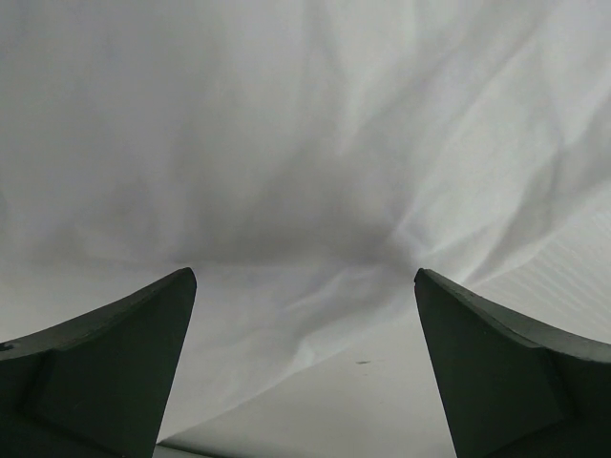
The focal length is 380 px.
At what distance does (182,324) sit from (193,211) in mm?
42

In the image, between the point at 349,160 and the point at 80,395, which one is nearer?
the point at 80,395

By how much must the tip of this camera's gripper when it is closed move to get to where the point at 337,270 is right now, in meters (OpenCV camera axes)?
(0.015, -0.002, 0.013)

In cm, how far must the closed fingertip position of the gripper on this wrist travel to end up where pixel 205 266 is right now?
4.1

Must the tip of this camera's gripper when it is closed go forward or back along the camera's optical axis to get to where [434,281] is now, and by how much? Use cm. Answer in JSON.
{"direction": "back", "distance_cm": 2.0}

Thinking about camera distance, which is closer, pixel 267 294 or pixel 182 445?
pixel 267 294

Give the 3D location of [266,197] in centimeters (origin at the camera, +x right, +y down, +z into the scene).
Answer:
(-1.5, -1.4, 13.7)

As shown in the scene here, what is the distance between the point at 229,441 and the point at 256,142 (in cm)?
22.4

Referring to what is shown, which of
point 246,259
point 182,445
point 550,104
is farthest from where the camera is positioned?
point 182,445

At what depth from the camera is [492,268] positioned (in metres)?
0.17

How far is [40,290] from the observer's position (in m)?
0.16

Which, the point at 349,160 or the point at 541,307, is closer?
the point at 349,160

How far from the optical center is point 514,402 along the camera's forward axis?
79mm

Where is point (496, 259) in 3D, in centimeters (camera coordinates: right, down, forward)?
(8.3, 1.1, 16.3)

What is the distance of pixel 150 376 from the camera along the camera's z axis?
0.11m

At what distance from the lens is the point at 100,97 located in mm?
111

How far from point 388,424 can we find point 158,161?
23.0 cm

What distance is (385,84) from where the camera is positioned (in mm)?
114

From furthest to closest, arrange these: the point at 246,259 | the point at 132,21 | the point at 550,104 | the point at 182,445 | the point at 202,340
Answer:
the point at 182,445
the point at 202,340
the point at 246,259
the point at 550,104
the point at 132,21

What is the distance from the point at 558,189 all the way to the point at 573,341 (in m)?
0.09

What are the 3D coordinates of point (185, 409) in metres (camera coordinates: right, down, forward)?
(-0.075, 0.107, 0.228)

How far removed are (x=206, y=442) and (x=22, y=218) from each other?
19.6 centimetres

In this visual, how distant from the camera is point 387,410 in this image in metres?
0.24

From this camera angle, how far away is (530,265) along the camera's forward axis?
0.549 ft

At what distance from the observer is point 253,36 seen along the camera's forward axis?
10.4 cm

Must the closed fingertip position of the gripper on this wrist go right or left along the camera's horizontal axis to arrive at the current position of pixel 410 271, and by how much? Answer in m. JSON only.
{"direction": "right", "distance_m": 0.047}

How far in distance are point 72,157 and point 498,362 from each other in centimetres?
13.8
